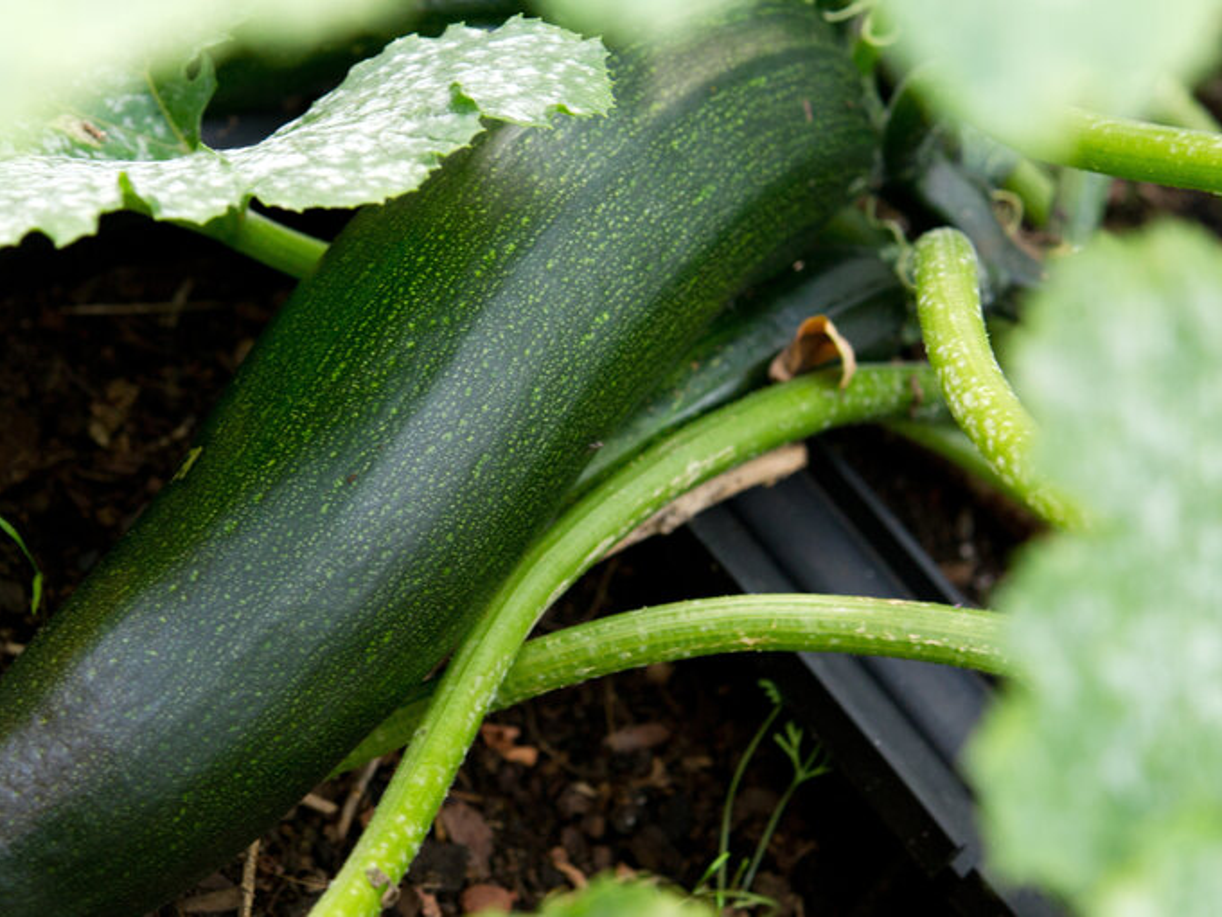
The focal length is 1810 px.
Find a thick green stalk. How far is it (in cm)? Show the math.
Position in the image: (728, 635)
Endpoints: (338, 766), (992, 614)
Size in pixels = sqrt((992 - 338)**2 + (766 - 614)**2) = 671 px
Physical size ~ 16.0 cm
Distance from the camera = focal length * physical size / size in pixels = 1810 * 16.0 / 671 = 43.2 cm
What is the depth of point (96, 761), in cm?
38.3
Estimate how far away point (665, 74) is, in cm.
44.8
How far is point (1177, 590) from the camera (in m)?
0.267
